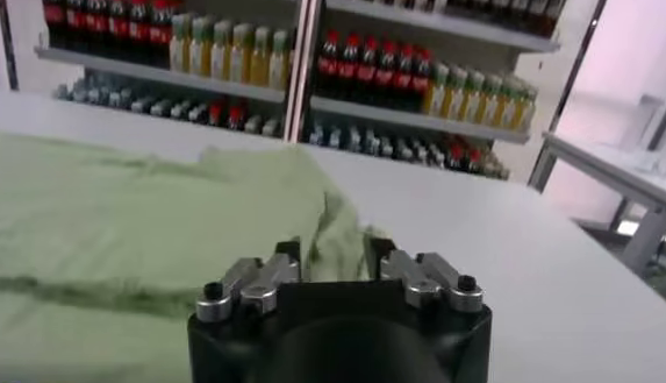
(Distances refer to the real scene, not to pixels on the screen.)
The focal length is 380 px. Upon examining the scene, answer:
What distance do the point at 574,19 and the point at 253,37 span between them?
47.20 inches

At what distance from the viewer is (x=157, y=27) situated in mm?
1352

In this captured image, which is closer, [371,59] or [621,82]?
[371,59]

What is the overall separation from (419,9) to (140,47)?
1024 mm

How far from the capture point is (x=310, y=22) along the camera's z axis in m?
1.26

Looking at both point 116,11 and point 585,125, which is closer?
point 116,11

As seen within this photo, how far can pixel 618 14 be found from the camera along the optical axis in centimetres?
185.5

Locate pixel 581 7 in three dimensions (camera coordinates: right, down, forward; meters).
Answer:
(0.910, -0.671, 1.351)

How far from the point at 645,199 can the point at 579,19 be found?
2.684ft

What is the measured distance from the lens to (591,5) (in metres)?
1.34

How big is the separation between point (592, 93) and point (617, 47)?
0.813ft

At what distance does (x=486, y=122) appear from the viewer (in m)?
1.47

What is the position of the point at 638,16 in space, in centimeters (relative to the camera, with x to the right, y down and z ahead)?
(153.7, -87.5, 185.3)

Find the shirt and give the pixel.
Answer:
[116, 205]

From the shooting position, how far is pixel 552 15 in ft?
4.44

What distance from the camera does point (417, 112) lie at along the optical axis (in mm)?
1471

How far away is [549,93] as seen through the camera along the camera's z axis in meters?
1.50
